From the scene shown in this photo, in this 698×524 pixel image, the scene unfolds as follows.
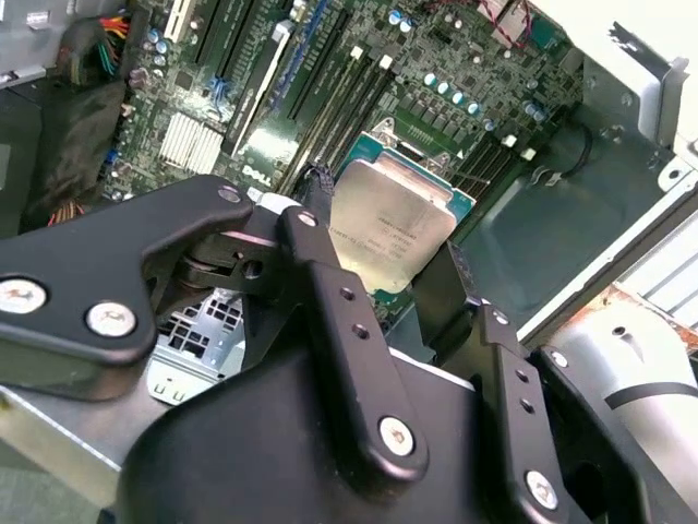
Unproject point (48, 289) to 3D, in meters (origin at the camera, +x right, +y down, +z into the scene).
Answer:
(-0.043, 0.005, 0.062)

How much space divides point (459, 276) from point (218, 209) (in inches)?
3.09

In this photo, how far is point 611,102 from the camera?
0.804 ft

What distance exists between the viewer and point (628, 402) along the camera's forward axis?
1.278 ft

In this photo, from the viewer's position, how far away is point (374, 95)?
1.088ft

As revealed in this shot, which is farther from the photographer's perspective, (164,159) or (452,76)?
(164,159)

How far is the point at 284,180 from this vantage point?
37.7 centimetres

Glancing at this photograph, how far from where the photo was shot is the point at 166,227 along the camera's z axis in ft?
0.28

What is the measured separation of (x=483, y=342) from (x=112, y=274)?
3.35 inches

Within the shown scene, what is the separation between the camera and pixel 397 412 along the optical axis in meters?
0.07

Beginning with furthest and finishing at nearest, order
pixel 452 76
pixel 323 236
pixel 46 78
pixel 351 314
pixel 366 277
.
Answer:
1. pixel 452 76
2. pixel 46 78
3. pixel 366 277
4. pixel 323 236
5. pixel 351 314

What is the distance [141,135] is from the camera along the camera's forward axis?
0.36 meters

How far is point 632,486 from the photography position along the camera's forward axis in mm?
84

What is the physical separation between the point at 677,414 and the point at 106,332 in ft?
1.54

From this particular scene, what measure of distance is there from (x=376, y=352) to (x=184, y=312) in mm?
390

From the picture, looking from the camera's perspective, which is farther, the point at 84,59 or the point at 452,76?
the point at 452,76

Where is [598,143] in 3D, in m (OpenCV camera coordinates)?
(0.173, -0.079, 0.296)

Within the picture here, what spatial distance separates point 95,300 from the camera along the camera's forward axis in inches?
2.54

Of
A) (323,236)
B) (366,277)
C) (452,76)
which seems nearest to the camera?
(323,236)

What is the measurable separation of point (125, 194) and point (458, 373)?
1.213 ft

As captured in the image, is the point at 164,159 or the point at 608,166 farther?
the point at 164,159

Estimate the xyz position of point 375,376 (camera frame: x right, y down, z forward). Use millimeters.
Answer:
(5, 20, 72)

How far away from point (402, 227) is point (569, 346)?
0.39 m
